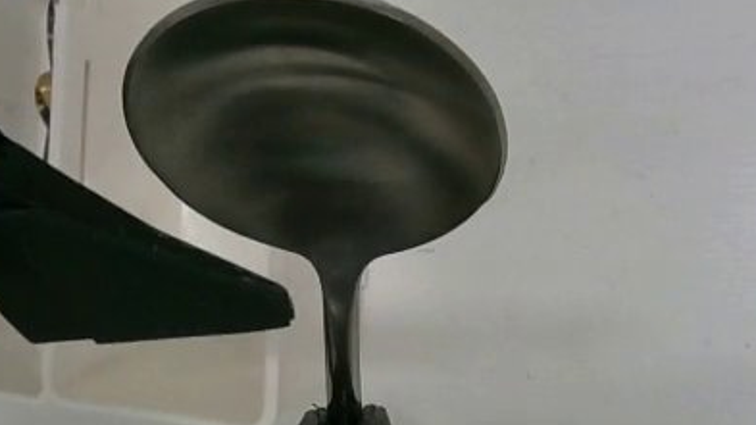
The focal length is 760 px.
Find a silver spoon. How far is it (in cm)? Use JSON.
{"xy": [318, 120], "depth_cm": 10.5}
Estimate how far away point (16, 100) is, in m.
0.51
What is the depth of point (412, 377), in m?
0.39
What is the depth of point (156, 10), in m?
0.43
